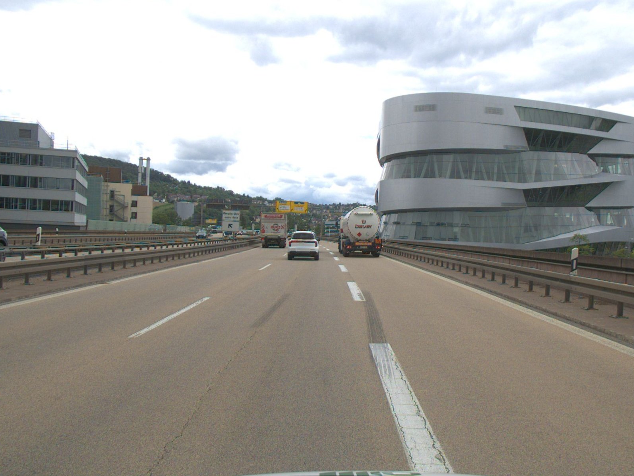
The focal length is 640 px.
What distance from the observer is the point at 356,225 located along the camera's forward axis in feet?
142

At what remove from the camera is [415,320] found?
38.8 ft

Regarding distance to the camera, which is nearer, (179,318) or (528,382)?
(528,382)

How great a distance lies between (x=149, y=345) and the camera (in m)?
8.87

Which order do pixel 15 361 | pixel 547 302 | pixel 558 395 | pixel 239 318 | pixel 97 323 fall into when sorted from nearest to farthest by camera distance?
1. pixel 558 395
2. pixel 15 361
3. pixel 97 323
4. pixel 239 318
5. pixel 547 302

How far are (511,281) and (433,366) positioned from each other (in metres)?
14.1

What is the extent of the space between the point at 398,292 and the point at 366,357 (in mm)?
9255

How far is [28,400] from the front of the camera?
19.5 feet

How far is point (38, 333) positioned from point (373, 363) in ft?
17.6

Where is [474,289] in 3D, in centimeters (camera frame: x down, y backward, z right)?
(143, -1854, 459)

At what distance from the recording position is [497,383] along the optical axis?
683cm

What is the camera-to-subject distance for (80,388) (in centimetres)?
634

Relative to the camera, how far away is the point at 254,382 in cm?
679

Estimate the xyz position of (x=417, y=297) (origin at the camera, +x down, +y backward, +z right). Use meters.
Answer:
(1.43, -16.21, 2.55)

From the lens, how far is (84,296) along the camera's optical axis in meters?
15.6

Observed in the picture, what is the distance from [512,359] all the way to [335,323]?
3888mm

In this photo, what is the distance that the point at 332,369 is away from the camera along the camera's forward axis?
739cm

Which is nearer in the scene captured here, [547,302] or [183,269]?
[547,302]

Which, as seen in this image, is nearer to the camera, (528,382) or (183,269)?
(528,382)

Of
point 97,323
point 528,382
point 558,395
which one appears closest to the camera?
point 558,395

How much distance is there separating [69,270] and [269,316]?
979cm

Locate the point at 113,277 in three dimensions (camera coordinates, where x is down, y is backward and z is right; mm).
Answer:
(1206, -20819, -6535)

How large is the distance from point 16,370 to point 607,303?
12.0m
